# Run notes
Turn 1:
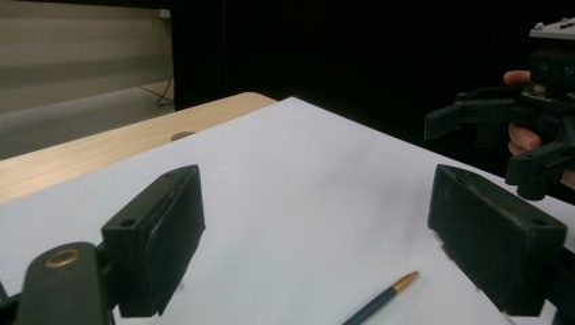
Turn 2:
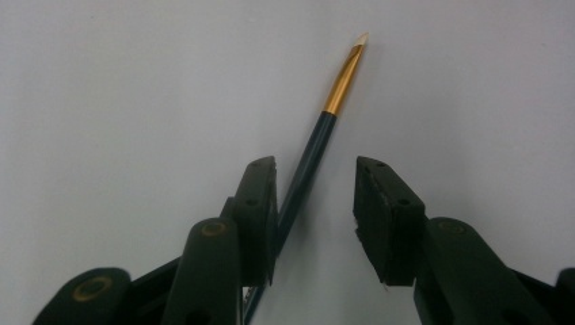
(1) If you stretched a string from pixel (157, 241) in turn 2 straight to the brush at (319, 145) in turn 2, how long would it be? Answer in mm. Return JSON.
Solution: {"answer_mm": 83}
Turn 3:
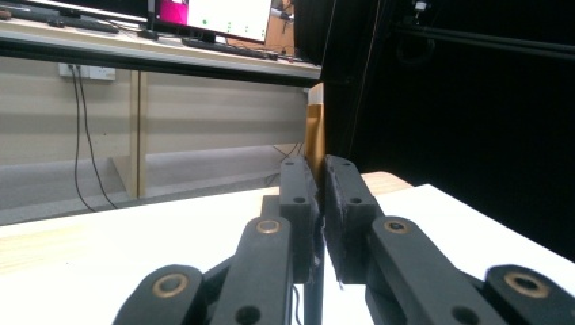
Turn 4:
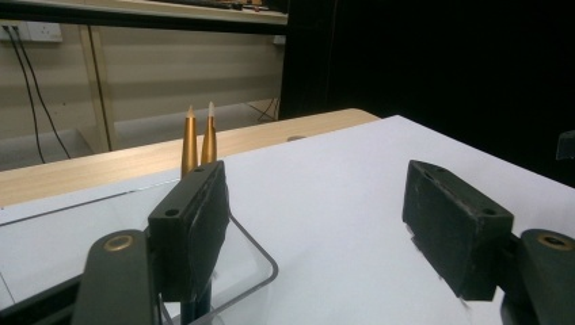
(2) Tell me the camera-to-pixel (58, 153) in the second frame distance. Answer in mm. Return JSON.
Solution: {"answer_mm": 138}
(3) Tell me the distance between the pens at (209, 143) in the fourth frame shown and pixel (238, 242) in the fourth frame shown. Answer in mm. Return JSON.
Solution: {"answer_mm": 49}
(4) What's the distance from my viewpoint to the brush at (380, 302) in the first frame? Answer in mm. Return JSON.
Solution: {"answer_mm": 226}
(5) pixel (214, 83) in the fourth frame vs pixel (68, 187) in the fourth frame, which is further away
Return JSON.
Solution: {"answer": "pixel (214, 83) in the fourth frame"}
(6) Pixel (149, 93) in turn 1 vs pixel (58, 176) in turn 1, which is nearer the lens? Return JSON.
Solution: {"answer": "pixel (58, 176) in turn 1"}
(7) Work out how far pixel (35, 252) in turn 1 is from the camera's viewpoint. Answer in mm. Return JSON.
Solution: {"answer_mm": 213}
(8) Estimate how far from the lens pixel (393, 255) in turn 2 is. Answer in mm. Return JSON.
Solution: {"answer_mm": 76}
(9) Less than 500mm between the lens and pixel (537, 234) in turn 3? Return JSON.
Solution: {"answer": false}
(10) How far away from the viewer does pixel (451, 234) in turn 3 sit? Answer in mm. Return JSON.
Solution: {"answer_mm": 444}
